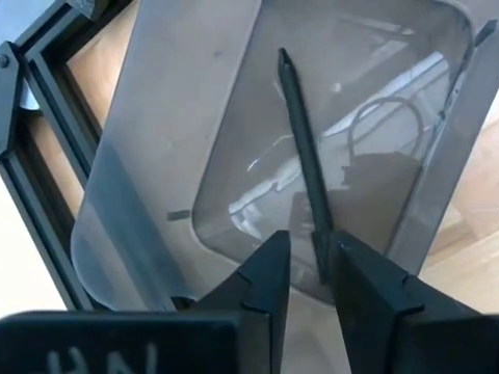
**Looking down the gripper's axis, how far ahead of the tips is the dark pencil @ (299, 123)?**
Approximately 9.8 cm

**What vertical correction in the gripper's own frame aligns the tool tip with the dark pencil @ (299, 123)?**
2.6 cm up

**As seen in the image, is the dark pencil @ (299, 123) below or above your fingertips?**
Above

